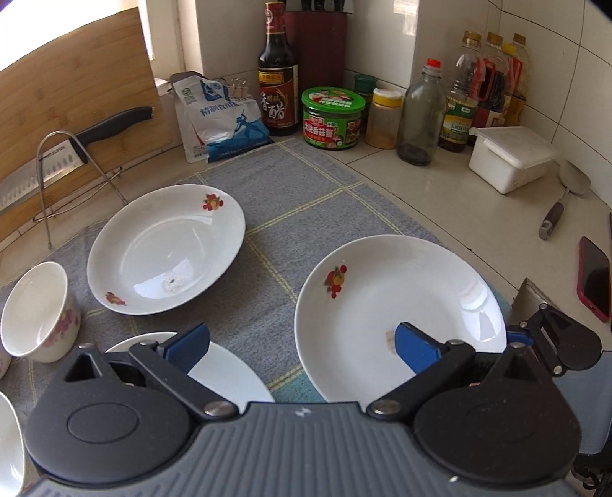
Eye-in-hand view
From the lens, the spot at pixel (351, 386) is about 19.4 cm away.
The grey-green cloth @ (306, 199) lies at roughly 34.8 cm from the camera.
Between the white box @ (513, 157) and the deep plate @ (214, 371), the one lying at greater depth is the white box.
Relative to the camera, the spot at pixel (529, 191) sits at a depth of 39.0 cm.
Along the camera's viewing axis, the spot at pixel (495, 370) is 6.8 cm out.
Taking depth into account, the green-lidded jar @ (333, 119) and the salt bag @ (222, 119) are 17.0 cm apart.
